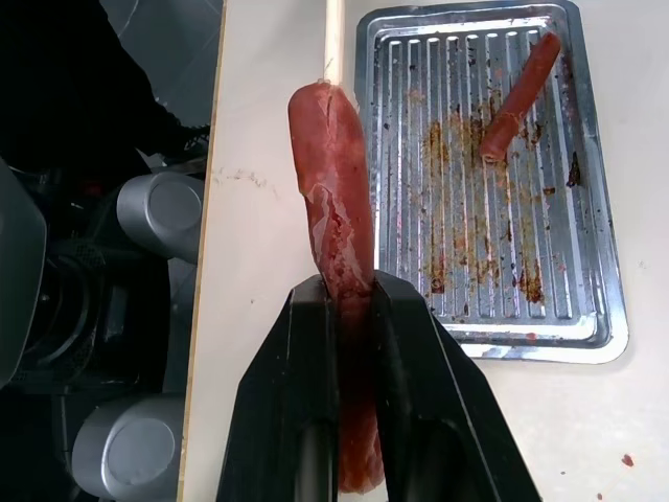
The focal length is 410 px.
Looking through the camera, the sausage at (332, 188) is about 87 millimeters away.
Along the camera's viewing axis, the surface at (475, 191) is 234 millimeters out.
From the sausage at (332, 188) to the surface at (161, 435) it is 345 millimeters.
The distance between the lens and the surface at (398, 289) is 81 millimeters.
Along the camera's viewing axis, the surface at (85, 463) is 346 millimeters out.
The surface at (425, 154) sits 248 millimeters from the camera.
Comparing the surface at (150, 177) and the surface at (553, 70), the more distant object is the surface at (150, 177).
